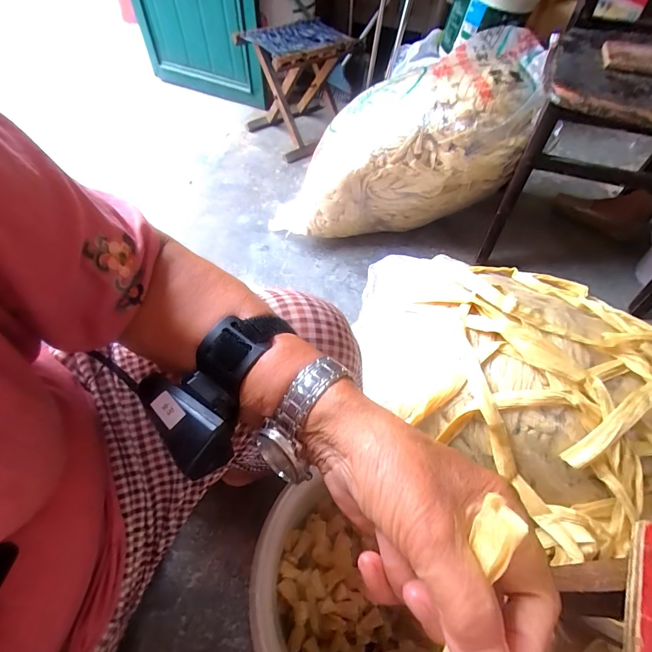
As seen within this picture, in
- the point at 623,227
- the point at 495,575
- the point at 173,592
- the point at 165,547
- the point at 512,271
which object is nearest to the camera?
the point at 495,575

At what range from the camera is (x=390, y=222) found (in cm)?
92.1

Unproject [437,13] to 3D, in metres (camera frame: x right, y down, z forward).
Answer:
(0.521, -1.458, 1.728)

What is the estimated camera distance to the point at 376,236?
1002mm

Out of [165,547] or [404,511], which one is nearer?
[404,511]

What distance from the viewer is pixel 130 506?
281mm

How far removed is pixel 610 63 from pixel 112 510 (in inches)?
40.19

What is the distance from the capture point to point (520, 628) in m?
0.148

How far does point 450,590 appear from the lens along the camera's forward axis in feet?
0.456

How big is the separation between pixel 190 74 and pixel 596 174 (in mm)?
1501

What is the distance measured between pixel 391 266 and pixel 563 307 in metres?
0.397

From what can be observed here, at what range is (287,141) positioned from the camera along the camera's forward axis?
129.7cm

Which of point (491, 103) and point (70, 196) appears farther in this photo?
point (491, 103)

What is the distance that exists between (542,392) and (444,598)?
0.405 meters

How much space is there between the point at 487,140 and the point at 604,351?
1.586 feet

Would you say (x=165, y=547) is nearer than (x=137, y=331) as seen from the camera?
No

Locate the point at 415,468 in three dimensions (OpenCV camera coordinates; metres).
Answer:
(0.040, 0.063, 0.165)

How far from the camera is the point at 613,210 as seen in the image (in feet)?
3.417

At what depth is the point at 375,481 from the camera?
0.545ft

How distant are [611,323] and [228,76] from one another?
4.844 ft

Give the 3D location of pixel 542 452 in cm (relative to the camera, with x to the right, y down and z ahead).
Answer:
(27.9, 16.3, 47.7)

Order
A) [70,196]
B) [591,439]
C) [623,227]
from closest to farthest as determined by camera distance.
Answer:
[70,196] → [591,439] → [623,227]

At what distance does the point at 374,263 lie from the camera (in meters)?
0.928
